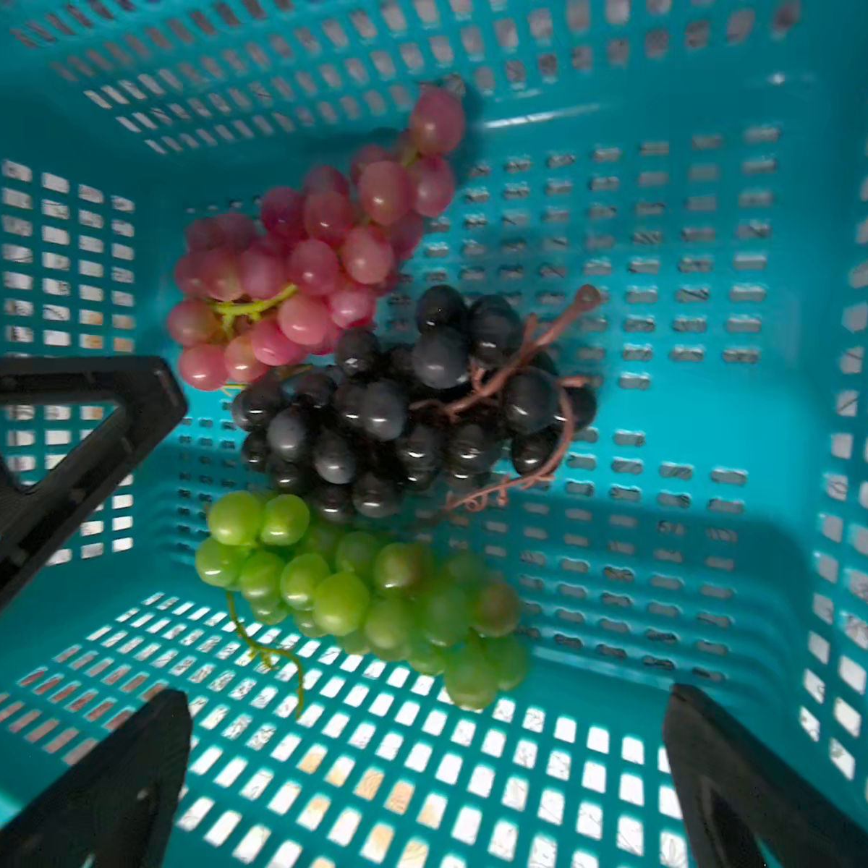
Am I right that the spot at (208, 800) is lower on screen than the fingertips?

Yes.

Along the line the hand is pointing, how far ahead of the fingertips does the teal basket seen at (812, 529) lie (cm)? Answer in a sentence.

In the pointing direction, the distance still to close between the jaws and the teal basket seen at (812, 529) is 6.0 centimetres.

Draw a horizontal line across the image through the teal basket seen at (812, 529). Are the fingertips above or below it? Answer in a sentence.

In the image, the fingertips are below the teal basket seen at (812, 529).

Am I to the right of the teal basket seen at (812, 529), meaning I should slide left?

no

